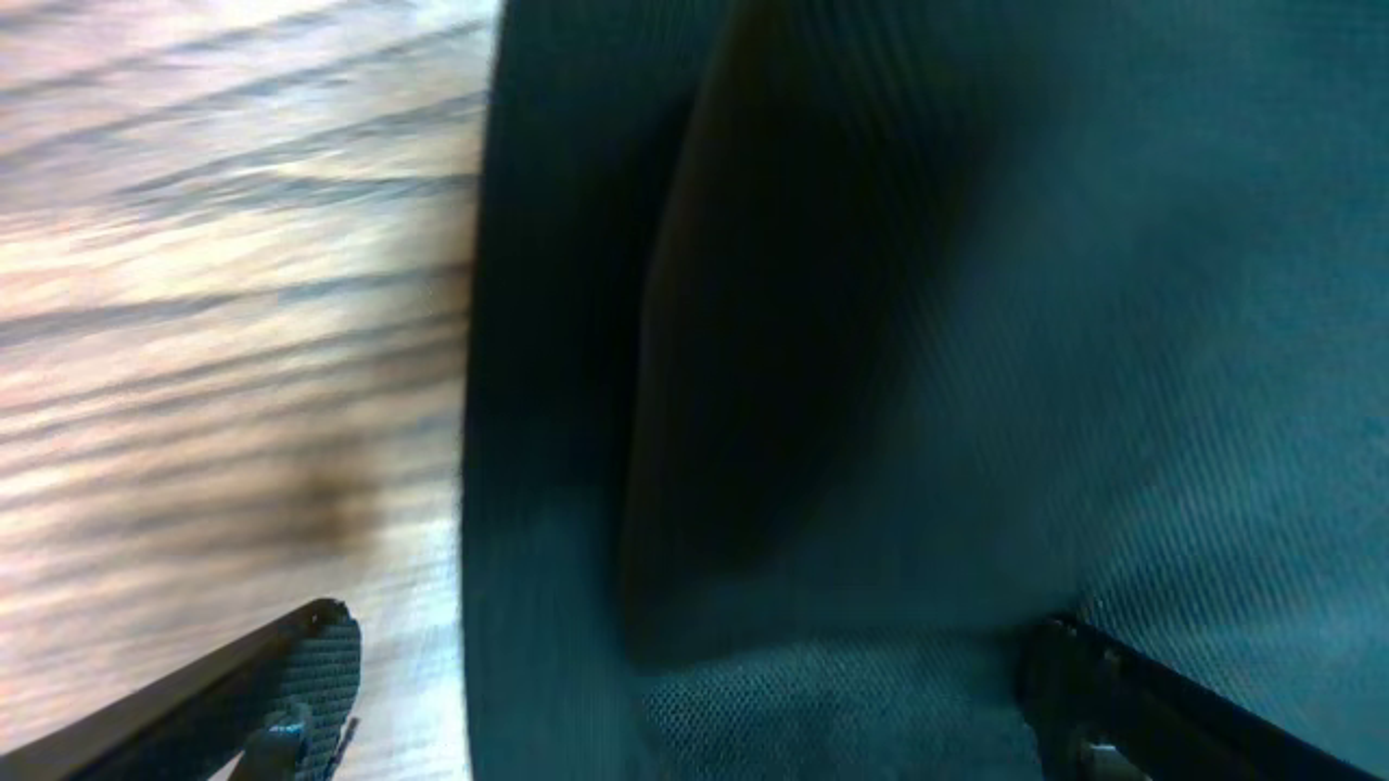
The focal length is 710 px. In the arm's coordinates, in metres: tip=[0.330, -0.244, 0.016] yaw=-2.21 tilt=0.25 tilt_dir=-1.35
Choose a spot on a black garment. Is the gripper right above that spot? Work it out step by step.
Black garment: at (725, 615)
Where the gripper would land: (677, 592)
Error right in the picture ≈ 0.007 m
Error up in the picture ≈ -0.005 m
Picture right, in the arm's axes = (cos(yaw), sin(yaw)) = (cos(-2.21), sin(-2.21)) = (-0.597, -0.803)
Picture up, in the arm's axes = (-sin(yaw), cos(yaw)) = (0.803, -0.597)
Move = error right × picture right + error up × picture up = 0.007 × (-0.597, -0.803) + (-0.005) × (0.803, -0.597) = (-0.008, -0.003) m
Goal = tip + move = (0.330, -0.244) + (-0.008, -0.003) = (0.322, -0.247) m
Distance to move = √((-0.008)² + (-0.003)²) = 0.009 m
Lined up (within 0.02 m)? 0.009 < 0.02, so yes
